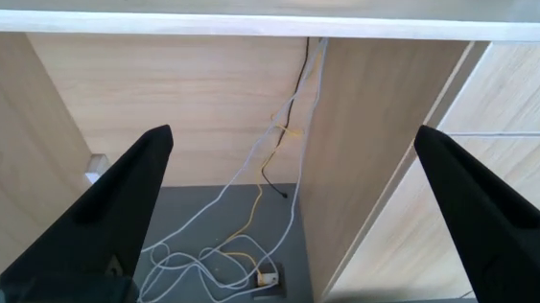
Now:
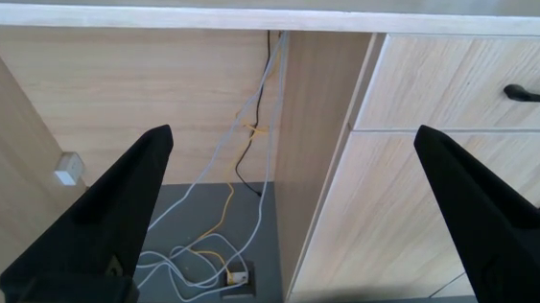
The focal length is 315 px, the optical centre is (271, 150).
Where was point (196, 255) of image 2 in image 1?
[225, 257]
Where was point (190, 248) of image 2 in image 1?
[219, 250]
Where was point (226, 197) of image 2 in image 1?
[255, 198]
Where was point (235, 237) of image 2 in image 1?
[263, 238]
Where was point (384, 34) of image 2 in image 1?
[486, 43]
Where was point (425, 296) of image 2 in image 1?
[456, 297]
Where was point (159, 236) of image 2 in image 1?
[190, 237]
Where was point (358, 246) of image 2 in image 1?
[406, 247]
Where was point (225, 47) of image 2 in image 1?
[264, 50]
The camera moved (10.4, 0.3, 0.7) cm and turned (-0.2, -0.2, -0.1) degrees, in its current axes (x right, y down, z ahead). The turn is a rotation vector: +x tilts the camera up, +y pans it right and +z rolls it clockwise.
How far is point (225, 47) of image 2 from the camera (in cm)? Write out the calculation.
Match in image 1: (264, 50)
Lens distortion: small
Corrected for the turn = (264, 50) rotated by (0.2, 0.2, 0.1) degrees = (265, 49)
Shift in x = 265 - 225 = 40 px
Pixels from centre = 265 - 271 = -6 px
Depth = (focal length · move right - pixels from centre · move ahead) / shift = (315 · 10.4 - (-6) · 0.7) / 40 = (3276 - (-4.2)) / 40 = 3280.2 / 40 = 82.0 cm
